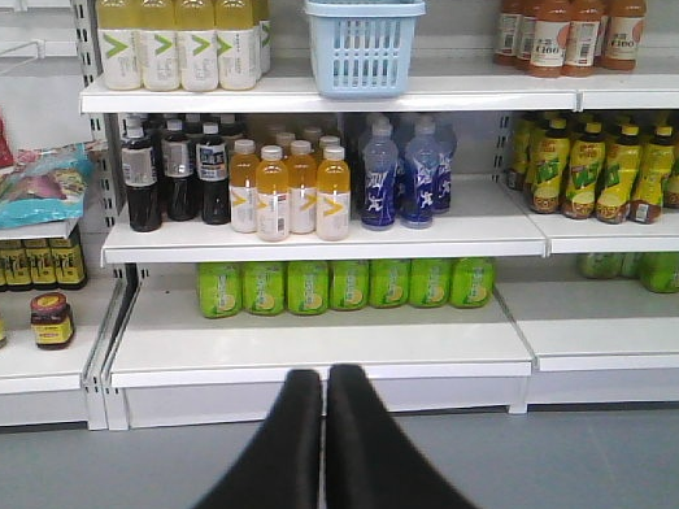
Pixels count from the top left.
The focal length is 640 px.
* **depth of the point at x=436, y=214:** 1.418 metres
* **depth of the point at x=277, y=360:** 1.358 metres
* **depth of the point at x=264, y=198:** 1.229 metres
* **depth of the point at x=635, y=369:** 1.420 metres
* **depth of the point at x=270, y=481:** 0.078 metres
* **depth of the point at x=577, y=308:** 1.559 metres
